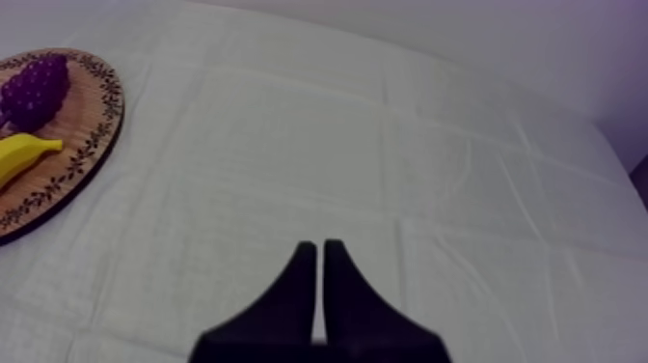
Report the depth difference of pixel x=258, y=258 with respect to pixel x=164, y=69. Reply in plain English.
-13.6 cm, approximately.
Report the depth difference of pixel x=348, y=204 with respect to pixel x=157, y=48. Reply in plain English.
-10.0 cm, approximately.
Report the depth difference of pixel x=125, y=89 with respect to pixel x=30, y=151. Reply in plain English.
11.9 cm, approximately.
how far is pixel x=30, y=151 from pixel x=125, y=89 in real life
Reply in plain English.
Somewhere around 14.9 cm.
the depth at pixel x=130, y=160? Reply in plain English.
Roughly 32.5 cm from the viewpoint.
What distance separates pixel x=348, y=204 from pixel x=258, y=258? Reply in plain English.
Somewhere around 10.5 cm.
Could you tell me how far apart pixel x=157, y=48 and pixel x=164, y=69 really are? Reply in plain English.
Estimated: 5.8 cm.
